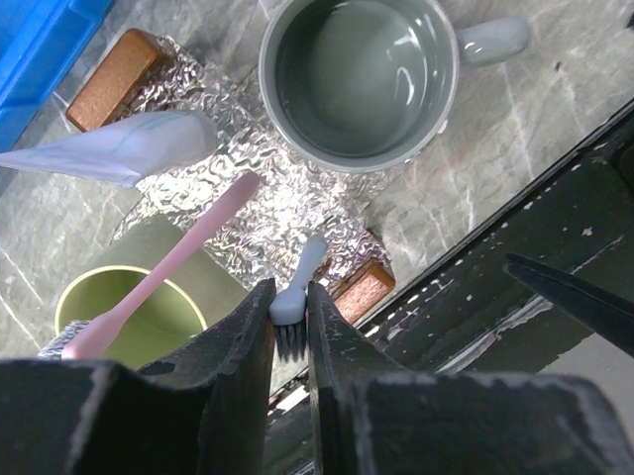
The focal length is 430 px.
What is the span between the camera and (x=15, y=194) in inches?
12.26

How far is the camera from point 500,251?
1.013ft

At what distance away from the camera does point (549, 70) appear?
272 mm

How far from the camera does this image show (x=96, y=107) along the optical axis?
8.46 inches

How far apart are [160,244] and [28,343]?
0.669 ft

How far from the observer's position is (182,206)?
0.240 metres

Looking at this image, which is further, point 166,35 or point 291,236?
point 166,35

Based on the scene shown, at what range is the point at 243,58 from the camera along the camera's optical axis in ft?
0.909

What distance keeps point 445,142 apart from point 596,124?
0.098 m

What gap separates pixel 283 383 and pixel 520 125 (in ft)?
0.861

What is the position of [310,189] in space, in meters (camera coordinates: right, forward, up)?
(-0.004, 0.234, 0.026)

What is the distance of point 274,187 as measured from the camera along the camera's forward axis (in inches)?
9.25

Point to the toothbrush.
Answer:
(307, 261)

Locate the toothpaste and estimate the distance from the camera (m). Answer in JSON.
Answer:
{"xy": [114, 148], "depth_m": 0.154}

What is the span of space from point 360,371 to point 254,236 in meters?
0.178

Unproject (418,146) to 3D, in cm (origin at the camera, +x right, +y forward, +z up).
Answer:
(4.8, 20.2, 4.3)

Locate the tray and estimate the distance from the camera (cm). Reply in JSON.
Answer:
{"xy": [272, 212], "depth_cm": 24.0}

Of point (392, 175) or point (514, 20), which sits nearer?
point (514, 20)

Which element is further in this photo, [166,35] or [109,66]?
[166,35]

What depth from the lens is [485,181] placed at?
0.295 metres
